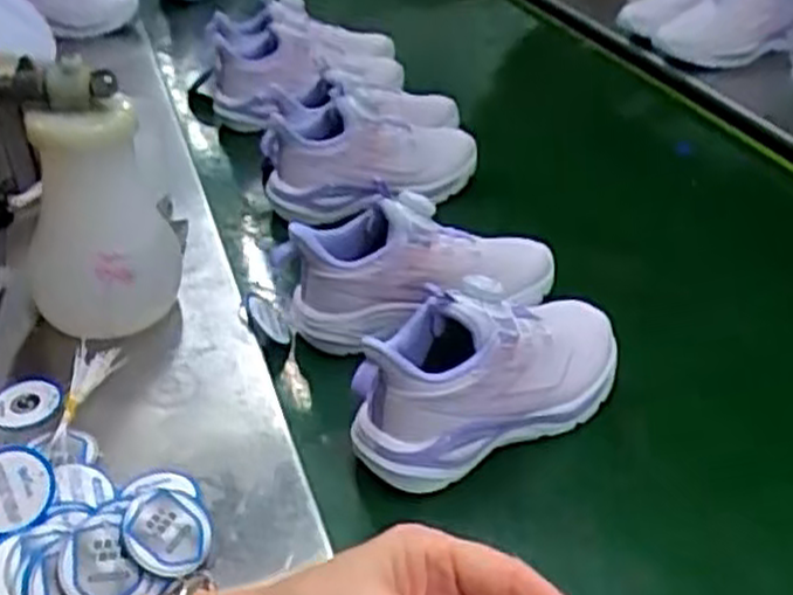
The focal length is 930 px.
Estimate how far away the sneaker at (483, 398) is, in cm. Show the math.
Edges: (350, 440), (611, 320)
True size parallel to the image plane: about 18.4 cm
Apparent size = sqrt((611 - 350)^2 + (440 - 320)^2) = 287 px
Distance from the camera = focal length * true size / apparent size = 930 * 18.4 / 287 = 59.6 cm
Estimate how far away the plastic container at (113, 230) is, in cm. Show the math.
Edges: (76, 111), (119, 337)
True size parallel to the image plane: about 15.9 cm
Apparent size = sqrt((119 - 76)^2 + (337 - 111)^2) = 230 px
Distance from the camera = focal length * true size / apparent size = 930 * 15.9 / 230 = 64.3 cm
